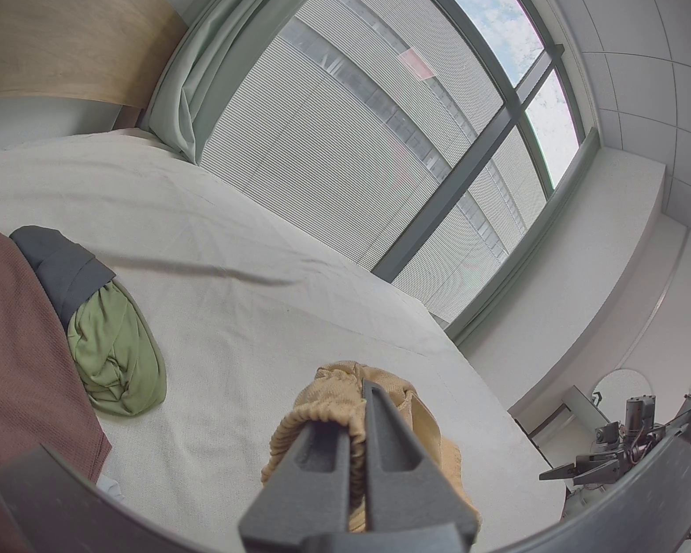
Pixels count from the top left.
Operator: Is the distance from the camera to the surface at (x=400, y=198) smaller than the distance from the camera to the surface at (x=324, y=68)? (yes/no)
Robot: no
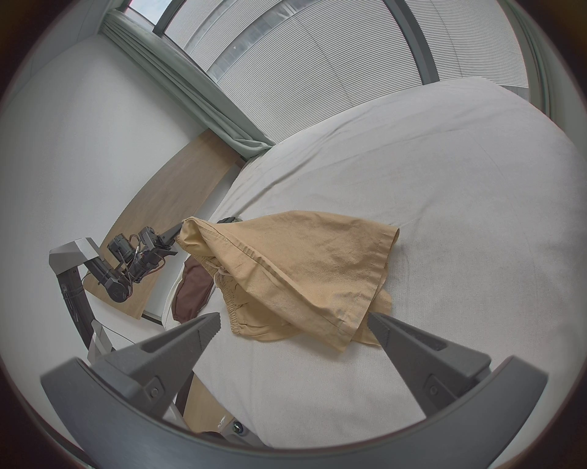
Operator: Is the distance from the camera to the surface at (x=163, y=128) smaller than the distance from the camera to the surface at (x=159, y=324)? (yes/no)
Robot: no
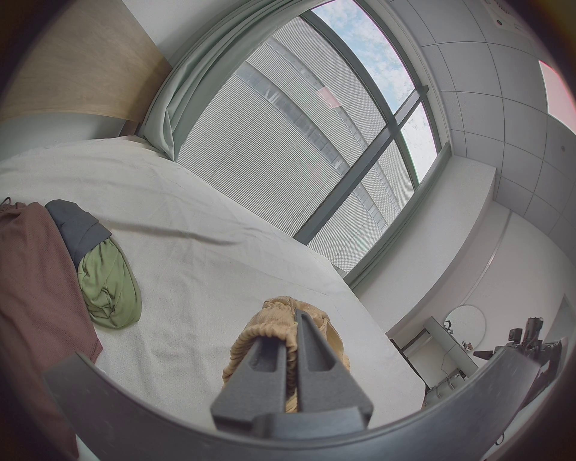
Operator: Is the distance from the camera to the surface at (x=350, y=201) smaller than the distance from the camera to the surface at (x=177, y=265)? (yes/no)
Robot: no
